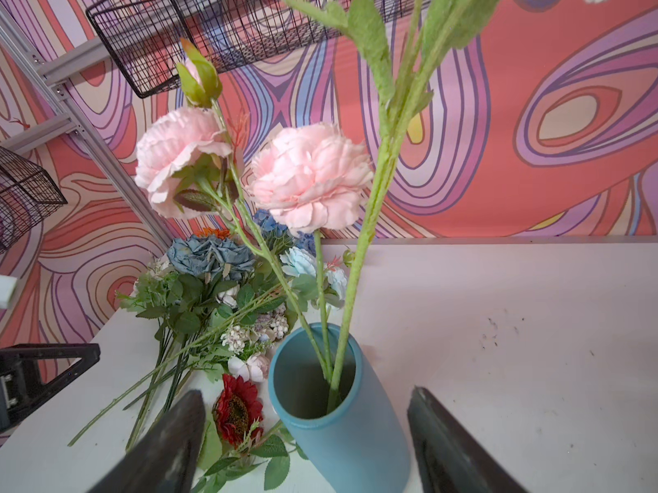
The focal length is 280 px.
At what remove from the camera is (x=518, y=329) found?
0.40 meters

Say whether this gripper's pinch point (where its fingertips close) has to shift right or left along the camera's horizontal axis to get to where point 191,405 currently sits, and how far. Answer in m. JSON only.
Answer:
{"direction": "left", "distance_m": 0.031}

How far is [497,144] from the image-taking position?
44.9 cm

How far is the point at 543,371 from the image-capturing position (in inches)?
14.11

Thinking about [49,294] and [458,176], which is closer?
[458,176]

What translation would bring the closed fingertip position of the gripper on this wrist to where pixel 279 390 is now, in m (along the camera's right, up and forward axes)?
(-0.029, -0.051, 0.111)

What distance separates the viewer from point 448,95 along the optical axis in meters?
0.42

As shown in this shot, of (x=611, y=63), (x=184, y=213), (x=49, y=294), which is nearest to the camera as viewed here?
(x=184, y=213)

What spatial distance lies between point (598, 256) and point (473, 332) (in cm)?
22.4

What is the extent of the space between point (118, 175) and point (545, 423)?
0.96 metres

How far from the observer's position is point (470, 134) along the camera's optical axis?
1.474 feet

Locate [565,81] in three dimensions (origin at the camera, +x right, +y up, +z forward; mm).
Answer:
(302, 199, 382)

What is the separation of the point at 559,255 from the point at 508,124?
20.9 centimetres

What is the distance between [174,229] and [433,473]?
2.973ft

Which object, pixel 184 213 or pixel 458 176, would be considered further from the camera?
pixel 458 176

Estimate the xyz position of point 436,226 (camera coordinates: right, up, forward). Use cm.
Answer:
(20.9, 3.8, 56.7)

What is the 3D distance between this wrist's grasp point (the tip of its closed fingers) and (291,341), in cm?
13.3

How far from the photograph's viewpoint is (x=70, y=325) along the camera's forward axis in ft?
2.02

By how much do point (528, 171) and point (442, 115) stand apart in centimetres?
15.9

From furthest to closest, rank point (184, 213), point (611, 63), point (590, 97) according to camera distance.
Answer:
1. point (590, 97)
2. point (611, 63)
3. point (184, 213)

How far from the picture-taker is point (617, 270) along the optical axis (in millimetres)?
427

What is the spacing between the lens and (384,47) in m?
0.12

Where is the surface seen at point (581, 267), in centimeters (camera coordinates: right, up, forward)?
(37.0, -2.9, 44.2)

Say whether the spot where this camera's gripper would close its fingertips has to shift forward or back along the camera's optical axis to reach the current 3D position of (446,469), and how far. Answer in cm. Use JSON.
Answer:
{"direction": "back", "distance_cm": 1.7}

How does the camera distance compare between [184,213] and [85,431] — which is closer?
[184,213]

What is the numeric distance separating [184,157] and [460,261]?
1.548 feet

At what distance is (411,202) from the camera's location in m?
0.55
